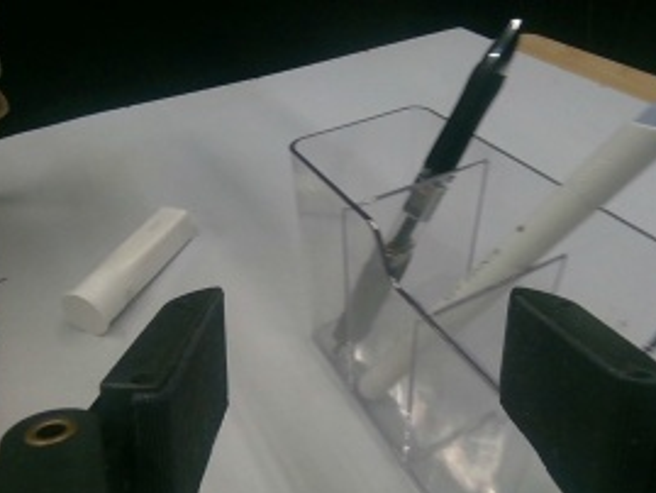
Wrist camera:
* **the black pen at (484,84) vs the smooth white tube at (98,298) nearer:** black pen
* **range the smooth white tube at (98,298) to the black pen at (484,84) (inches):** 7.8
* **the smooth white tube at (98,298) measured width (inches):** 0.9
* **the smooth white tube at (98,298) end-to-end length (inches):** 3.6
